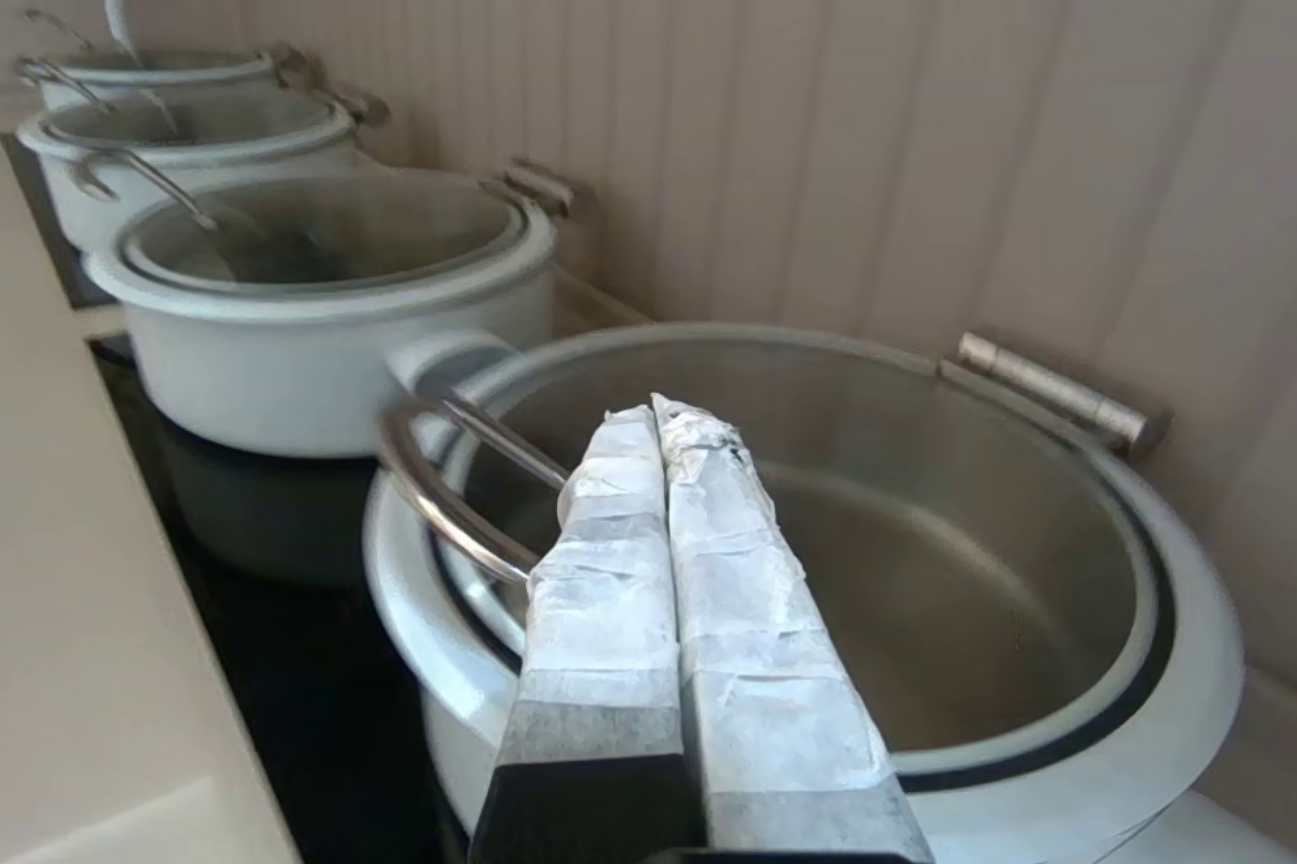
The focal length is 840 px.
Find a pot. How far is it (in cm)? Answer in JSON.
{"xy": [406, 295], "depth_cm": 52.4}
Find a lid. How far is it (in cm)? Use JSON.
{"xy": [962, 537], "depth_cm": 44.8}
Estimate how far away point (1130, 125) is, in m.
0.39
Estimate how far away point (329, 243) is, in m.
0.75
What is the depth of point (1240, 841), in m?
0.26
